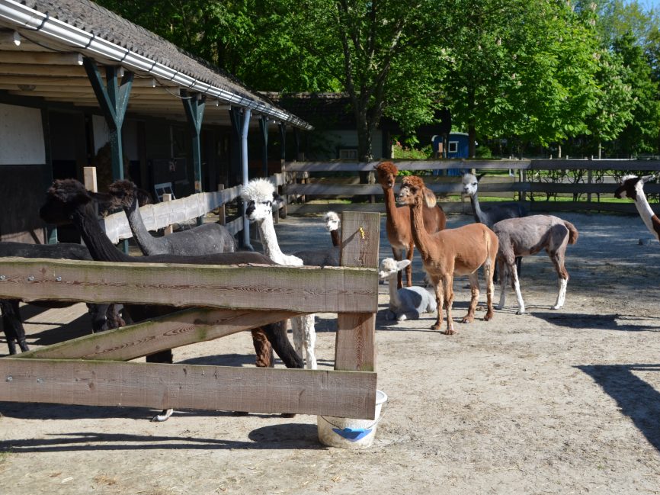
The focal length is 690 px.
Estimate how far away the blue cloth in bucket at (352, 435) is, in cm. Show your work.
Opposite edges: (332, 430), (372, 431)
True size: about 24.5 cm
Size in pixels = sqrt((372 - 332)^2 + (431 - 430)^2) = 40 px
Depth = focal length * true size / size in pixels = 690 * 24.5 / 40 = 422.6 cm
